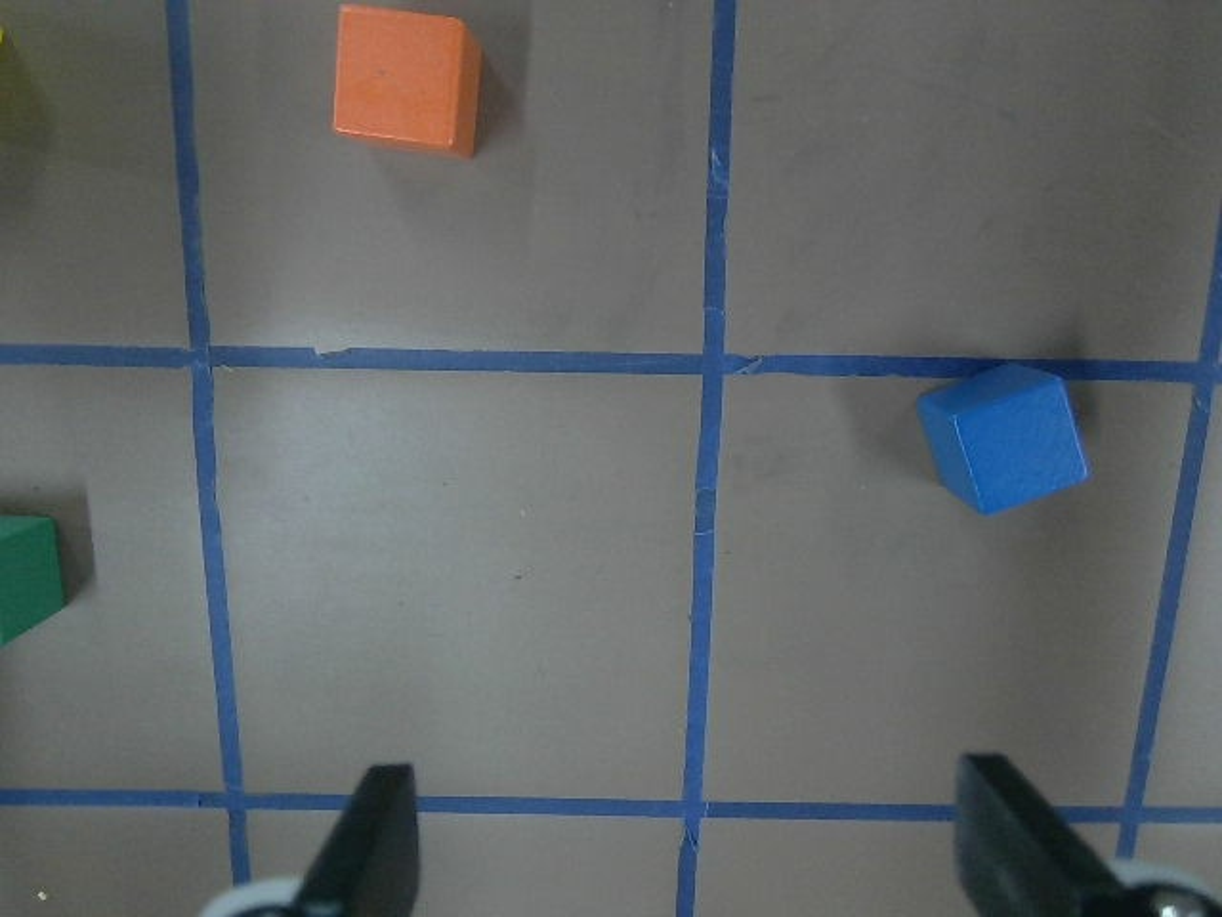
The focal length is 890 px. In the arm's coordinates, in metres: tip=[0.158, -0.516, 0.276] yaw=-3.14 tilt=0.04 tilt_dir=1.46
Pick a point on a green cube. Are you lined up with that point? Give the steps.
Green cube: at (31, 587)
Where the gripper would land: (643, 489)
Error right in the image ≈ -0.295 m
Error up in the image ≈ -0.038 m
Image right, in the arm's axes = (cos(yaw), sin(yaw)) = (cos(-3.14), sin(-3.14)) = (-1.000, -0.002)
Image up, in the arm's axes = (-sin(yaw), cos(yaw)) = (0.002, -1.000)
Move = error right · image right + error up · image up = -0.295 · (-1.000, -0.002) + (-0.038) · (0.002, -1.000) = (0.295, 0.039) m
Target = tip + move = (0.158, -0.516) + (0.295, 0.039) = (0.453, -0.477) m
Distance to move = √(0.295² + 0.039²) = 0.298 m
Lined up (within 0.02 m)? 0.298 ≥ 0.02, so no
